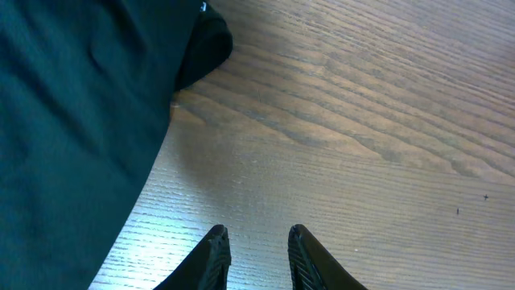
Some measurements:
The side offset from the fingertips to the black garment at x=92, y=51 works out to 4.0 inches to the left.
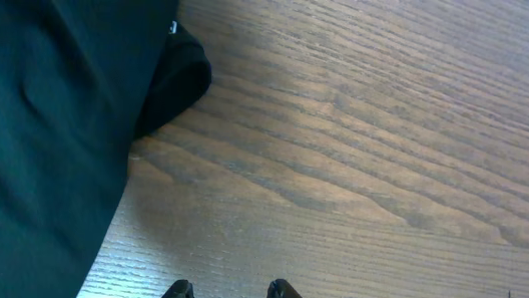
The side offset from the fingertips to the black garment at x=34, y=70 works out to 3.6 inches to the left.
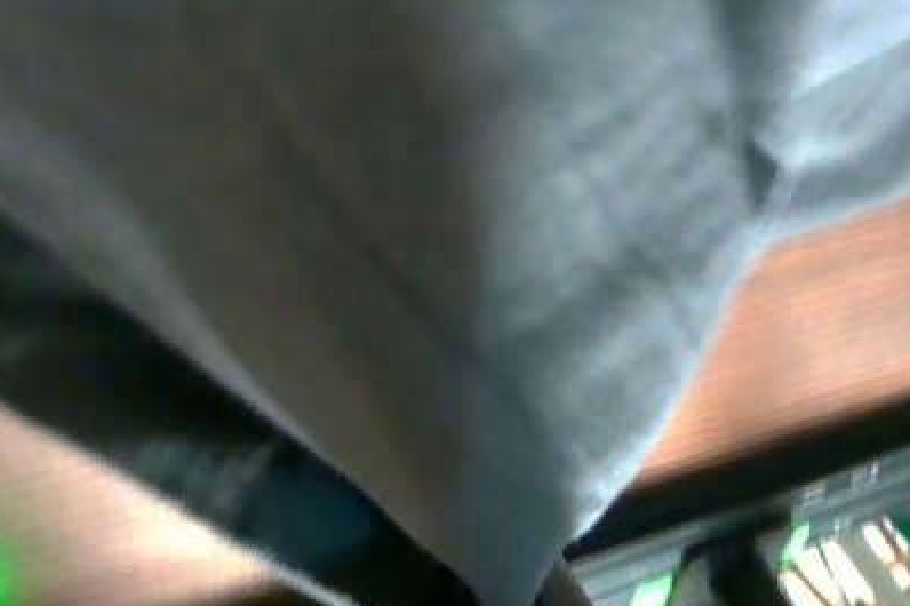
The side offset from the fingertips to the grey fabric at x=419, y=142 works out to 0.6 inches to the left.
